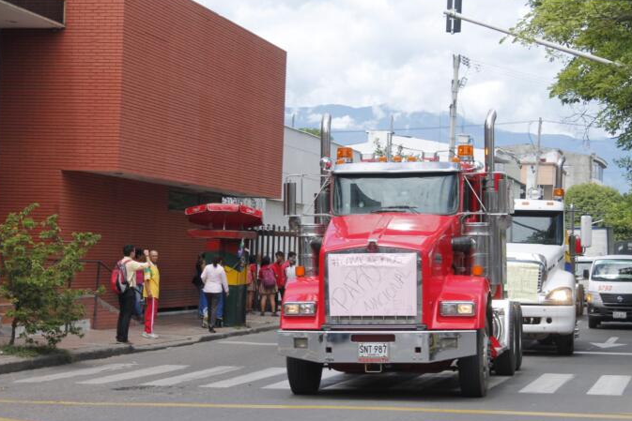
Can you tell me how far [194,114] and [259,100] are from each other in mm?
4713

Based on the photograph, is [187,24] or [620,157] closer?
[187,24]

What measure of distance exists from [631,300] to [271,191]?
11560 millimetres

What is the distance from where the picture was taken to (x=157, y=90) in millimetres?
27797

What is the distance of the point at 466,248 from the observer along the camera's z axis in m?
14.6

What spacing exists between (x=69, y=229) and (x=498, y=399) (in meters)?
14.8

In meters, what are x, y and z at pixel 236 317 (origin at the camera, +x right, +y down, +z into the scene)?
(-2.06, 2.76, 28.59)

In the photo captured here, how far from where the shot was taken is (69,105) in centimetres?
2600

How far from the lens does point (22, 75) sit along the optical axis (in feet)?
86.0

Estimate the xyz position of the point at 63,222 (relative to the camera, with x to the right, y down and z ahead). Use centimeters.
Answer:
(-588, 28, 2582)

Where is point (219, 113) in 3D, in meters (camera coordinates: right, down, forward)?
(-2.73, -2.73, 31.31)

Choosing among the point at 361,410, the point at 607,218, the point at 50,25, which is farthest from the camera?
the point at 607,218

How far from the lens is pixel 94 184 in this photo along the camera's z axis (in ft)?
89.4

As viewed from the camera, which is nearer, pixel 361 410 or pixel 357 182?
pixel 361 410

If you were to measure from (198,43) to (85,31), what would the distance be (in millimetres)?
4560

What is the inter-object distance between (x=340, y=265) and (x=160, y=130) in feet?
50.2

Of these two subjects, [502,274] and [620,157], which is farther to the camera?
[620,157]

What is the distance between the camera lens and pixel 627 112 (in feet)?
102

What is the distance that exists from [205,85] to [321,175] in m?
16.0

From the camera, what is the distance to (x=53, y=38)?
26126mm

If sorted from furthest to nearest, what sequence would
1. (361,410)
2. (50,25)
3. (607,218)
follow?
(607,218) > (50,25) > (361,410)

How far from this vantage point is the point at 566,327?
20.8m

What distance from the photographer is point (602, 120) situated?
31.5m
